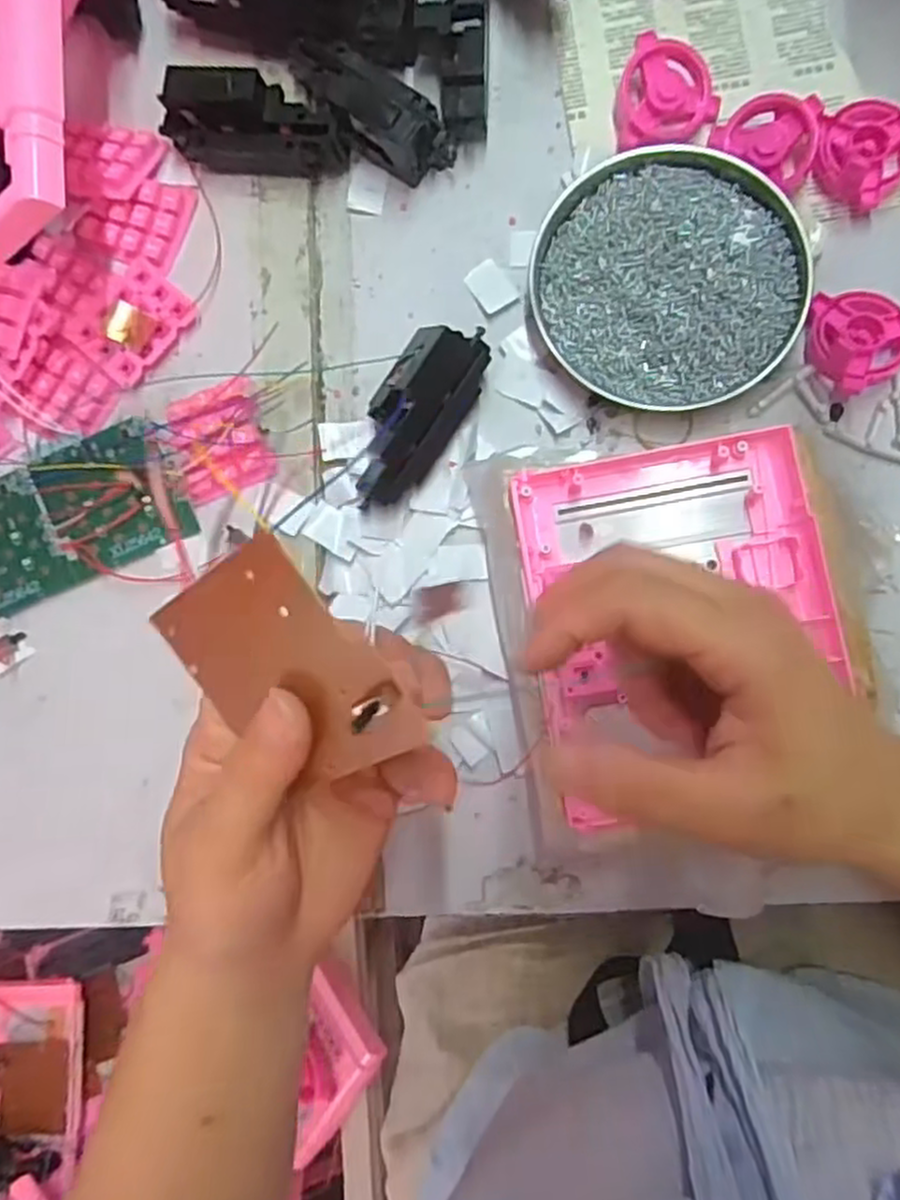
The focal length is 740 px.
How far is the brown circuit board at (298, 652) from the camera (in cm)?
21.8
